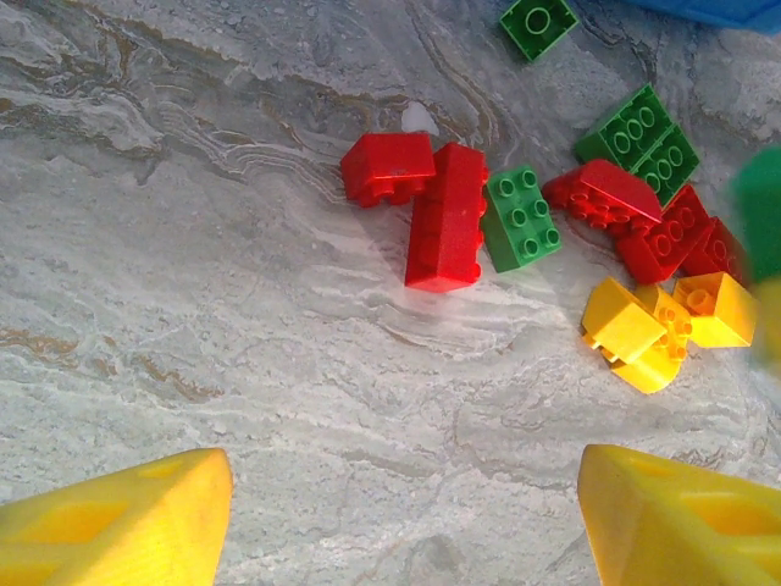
To carry something from the small red lego seen at (388, 167) over to the green lego seen at (519, 231), which direction in the camera image does the arm travel, right or left?
(A) left (B) right
B
To make more packing room between the gripper and the green lego seen at (519, 231), which direction should the green lego seen at (519, 231) be pushed, as seen from the camera, left or right?
(A) left (B) right
B
